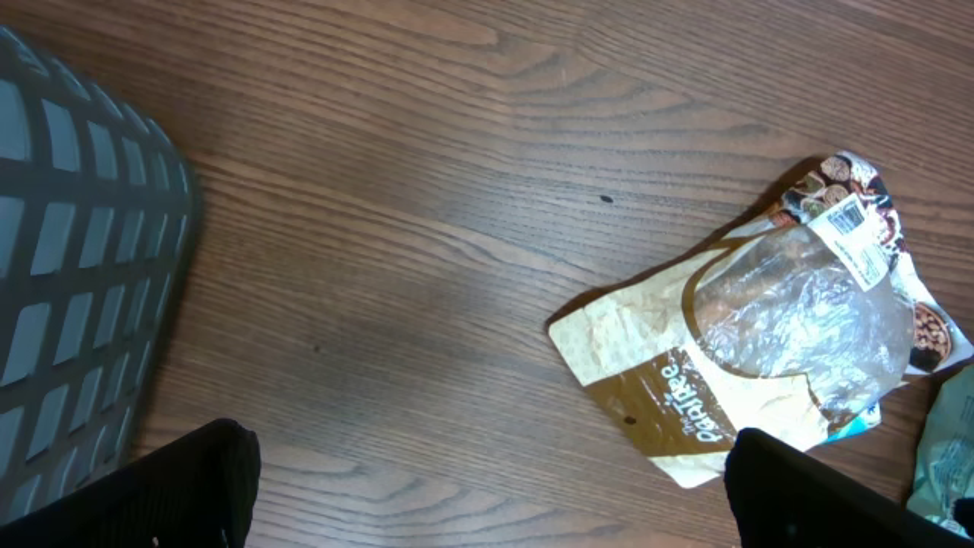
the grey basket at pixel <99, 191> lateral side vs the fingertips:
Left.
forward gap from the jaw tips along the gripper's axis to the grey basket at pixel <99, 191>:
106 millimeters.
